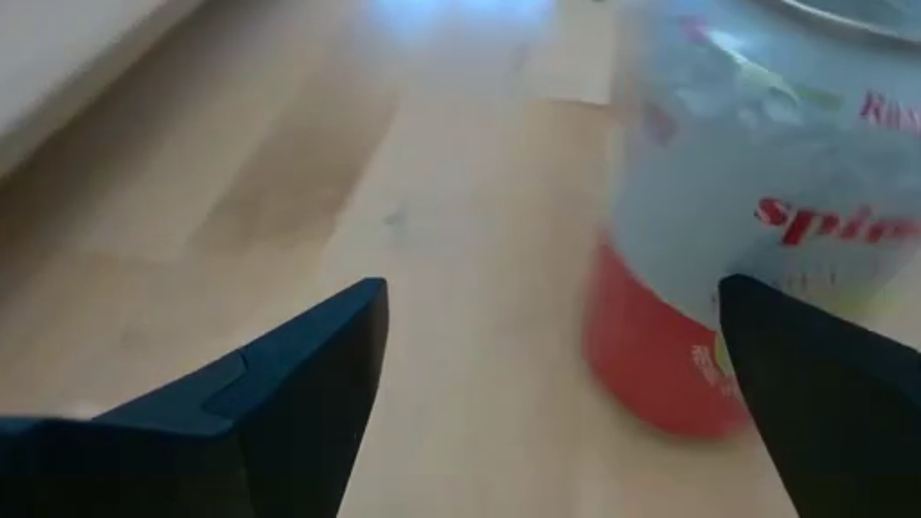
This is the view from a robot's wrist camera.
From the jaws, how far left or right is the can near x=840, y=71?

I'd say 4.4 cm to the right.

Looking at the wrist feed, should the fingers be moved up or down to point at the can?

Up, as the camera sees it.

